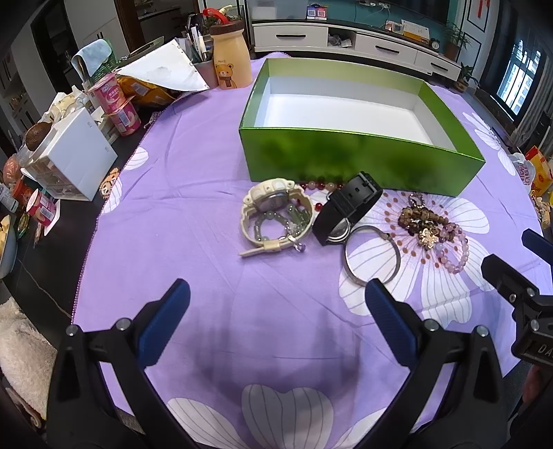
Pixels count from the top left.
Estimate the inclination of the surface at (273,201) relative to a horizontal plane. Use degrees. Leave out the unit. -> 84
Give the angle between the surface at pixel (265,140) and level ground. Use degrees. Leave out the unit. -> 90
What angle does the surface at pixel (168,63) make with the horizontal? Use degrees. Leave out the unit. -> 29
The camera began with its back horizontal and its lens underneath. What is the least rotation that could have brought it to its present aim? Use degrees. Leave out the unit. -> 27
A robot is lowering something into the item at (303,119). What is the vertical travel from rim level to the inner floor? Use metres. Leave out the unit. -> 0.071
